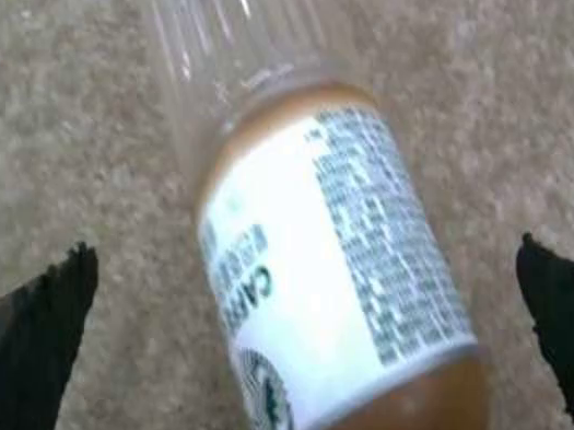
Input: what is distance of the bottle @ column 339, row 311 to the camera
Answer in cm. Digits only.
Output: 10.2
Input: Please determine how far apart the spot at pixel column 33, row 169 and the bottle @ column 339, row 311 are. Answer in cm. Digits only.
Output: 12.4
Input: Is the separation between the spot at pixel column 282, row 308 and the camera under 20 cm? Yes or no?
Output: Yes
